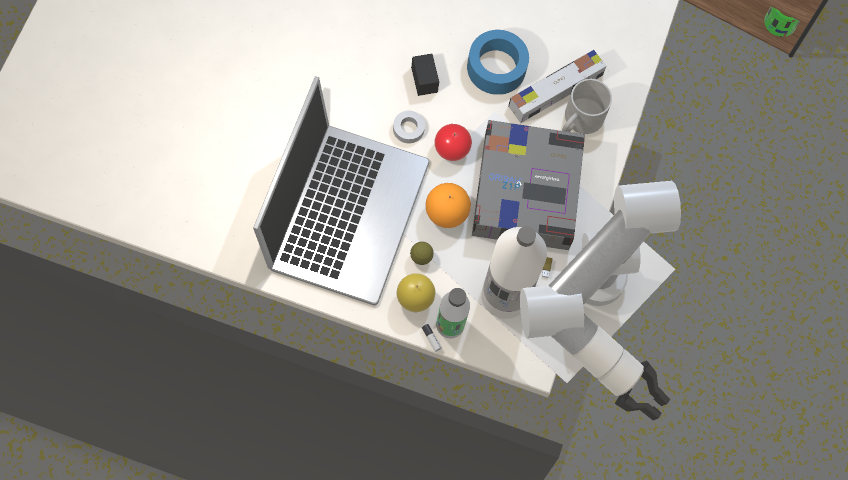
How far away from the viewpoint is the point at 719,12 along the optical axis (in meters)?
3.770

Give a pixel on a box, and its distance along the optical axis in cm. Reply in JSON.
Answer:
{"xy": [529, 182], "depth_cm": 266.8}

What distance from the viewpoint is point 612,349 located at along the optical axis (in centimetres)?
225.0

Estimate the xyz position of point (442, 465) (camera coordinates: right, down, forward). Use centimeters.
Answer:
(2.9, 35.3, 228.5)

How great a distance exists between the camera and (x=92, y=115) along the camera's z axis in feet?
8.957

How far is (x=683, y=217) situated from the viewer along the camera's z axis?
3.568 metres

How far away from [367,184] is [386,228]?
93 mm

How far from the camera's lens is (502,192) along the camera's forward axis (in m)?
2.658

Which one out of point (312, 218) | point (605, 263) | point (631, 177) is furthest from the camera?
point (631, 177)

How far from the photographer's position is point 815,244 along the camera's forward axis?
356.4 cm

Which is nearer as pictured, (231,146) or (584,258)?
(584,258)

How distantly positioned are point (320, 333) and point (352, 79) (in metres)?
0.818

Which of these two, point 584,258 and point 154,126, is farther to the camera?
point 154,126

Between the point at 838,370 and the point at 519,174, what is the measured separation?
1.201m

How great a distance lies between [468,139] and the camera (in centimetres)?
270.0

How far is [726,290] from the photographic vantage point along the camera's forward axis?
3.507 meters

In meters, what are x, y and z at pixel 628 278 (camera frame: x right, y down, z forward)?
(0.376, 0.071, 2.679)

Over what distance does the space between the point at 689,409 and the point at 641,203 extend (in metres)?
1.287
